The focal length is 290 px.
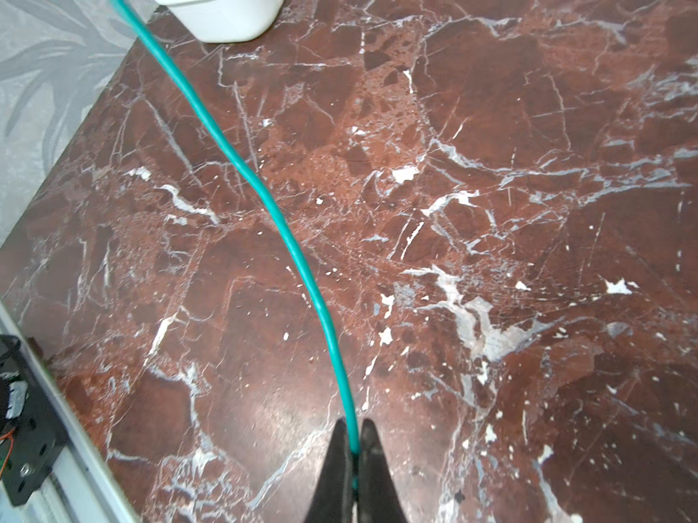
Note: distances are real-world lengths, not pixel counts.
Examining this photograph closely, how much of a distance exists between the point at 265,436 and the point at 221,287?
0.422 feet

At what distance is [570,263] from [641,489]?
11.3cm

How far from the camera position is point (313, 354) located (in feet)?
0.748

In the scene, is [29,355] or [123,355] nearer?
[123,355]

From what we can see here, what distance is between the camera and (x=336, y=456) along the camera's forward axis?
7.4cm

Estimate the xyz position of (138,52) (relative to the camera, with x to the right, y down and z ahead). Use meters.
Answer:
(-0.341, -0.318, 0.482)

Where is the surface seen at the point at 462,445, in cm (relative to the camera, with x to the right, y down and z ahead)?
(6.9, 10.5, 17.8)

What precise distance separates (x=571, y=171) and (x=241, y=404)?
293 mm

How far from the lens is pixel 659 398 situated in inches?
6.05

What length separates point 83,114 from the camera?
528 millimetres

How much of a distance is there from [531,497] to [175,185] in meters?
0.413

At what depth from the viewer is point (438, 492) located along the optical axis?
0.175m

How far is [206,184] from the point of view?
33.0 cm

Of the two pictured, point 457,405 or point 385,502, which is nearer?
point 385,502

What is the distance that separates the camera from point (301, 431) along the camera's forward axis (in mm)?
214

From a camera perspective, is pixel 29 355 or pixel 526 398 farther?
pixel 29 355

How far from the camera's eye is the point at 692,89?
7.45 inches
